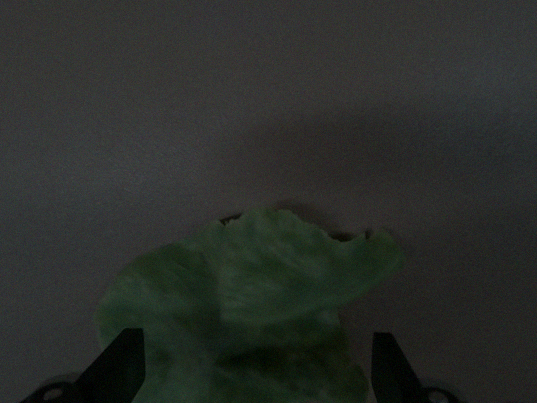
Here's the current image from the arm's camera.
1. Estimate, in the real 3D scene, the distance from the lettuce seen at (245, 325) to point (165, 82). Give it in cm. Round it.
10cm
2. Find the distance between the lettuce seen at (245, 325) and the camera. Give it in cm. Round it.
15cm
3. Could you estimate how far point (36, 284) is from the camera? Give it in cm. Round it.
17cm
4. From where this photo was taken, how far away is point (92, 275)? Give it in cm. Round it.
17cm
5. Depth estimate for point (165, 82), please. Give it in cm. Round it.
16cm
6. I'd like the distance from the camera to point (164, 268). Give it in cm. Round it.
16cm
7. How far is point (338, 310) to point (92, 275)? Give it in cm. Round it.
11cm
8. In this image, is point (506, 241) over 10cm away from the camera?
yes
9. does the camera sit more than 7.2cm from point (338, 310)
yes
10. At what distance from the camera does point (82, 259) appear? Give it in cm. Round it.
17cm
